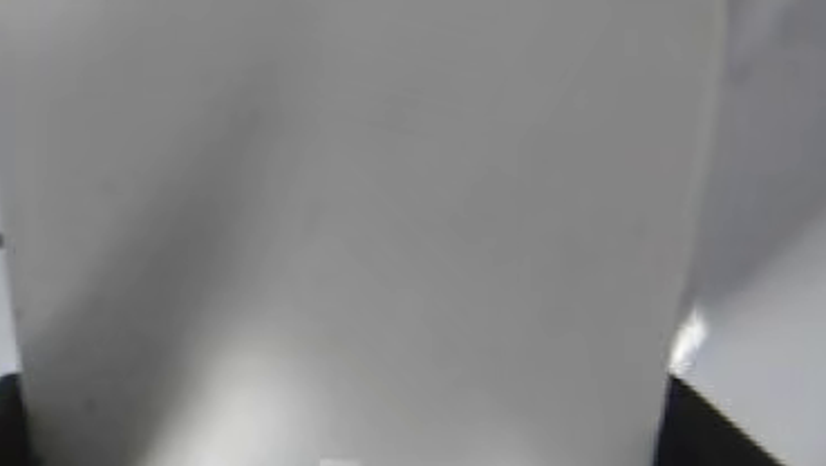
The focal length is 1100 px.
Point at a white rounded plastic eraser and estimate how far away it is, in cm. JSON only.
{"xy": [354, 99], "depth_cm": 9.4}
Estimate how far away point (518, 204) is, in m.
0.10
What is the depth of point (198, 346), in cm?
10.2
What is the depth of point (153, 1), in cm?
9.3
